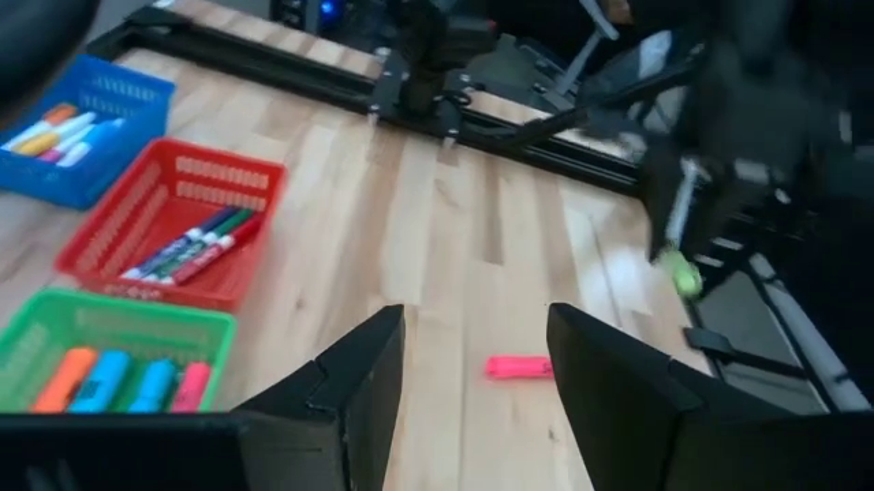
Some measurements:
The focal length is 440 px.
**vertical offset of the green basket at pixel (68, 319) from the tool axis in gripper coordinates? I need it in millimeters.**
Down by 77 millimeters.

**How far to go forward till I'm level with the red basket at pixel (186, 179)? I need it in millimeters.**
293 millimeters.

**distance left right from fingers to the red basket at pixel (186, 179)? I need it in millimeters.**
Left by 238 millimeters.

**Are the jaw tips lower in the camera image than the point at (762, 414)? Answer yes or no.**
No.

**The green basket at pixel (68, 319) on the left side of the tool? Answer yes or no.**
Yes.

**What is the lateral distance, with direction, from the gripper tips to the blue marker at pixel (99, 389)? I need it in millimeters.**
Left by 216 millimeters.

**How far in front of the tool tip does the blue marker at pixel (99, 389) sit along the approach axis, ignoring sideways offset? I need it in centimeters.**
12 centimeters.

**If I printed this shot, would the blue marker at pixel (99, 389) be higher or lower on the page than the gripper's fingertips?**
Lower.

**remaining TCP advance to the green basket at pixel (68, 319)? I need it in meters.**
0.14 meters.

